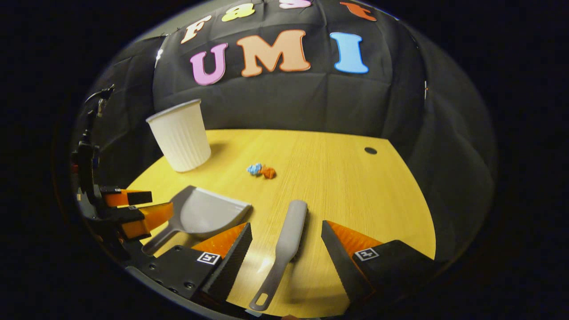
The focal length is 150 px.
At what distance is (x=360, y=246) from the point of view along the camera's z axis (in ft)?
0.237

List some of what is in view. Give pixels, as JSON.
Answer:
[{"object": "dustpan", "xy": [204, 213]}, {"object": "grey broom", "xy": [286, 242]}, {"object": "bin", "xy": [180, 135]}]

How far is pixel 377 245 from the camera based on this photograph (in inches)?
2.40

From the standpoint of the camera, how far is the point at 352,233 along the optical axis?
9.3cm

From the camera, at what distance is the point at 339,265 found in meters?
0.066

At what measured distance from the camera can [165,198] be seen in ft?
0.888

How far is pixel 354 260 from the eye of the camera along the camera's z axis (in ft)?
0.188

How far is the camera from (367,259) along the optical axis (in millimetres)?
51

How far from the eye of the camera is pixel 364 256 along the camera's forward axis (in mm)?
54
